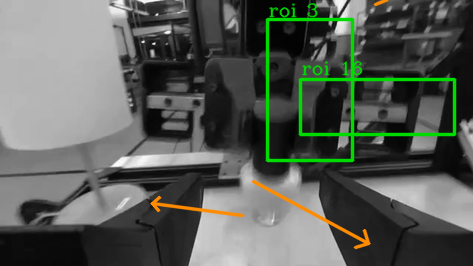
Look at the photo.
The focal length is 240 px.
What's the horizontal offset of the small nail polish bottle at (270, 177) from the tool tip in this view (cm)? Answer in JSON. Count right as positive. {"right_cm": 0.3}
